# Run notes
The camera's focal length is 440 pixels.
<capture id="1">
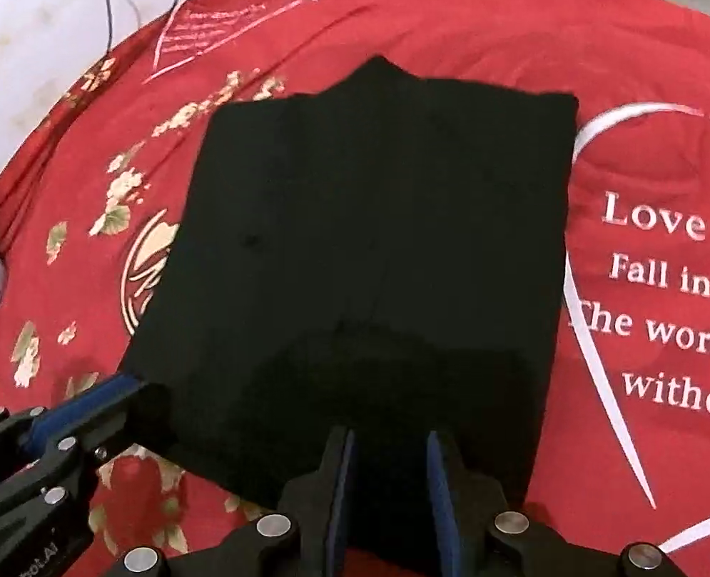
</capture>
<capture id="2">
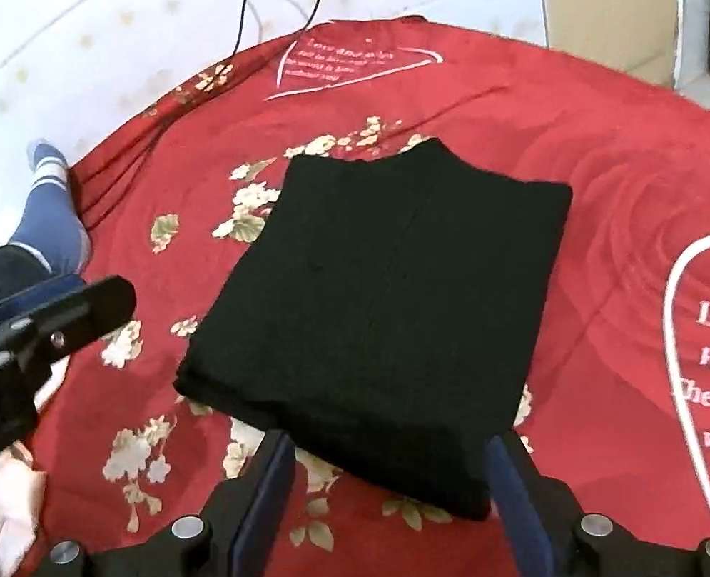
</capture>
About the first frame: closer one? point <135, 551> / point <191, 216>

point <135, 551>

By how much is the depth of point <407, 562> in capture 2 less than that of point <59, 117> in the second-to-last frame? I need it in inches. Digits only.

11.3

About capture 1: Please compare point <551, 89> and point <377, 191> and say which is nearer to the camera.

point <377, 191>

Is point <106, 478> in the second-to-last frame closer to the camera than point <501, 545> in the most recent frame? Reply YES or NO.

NO

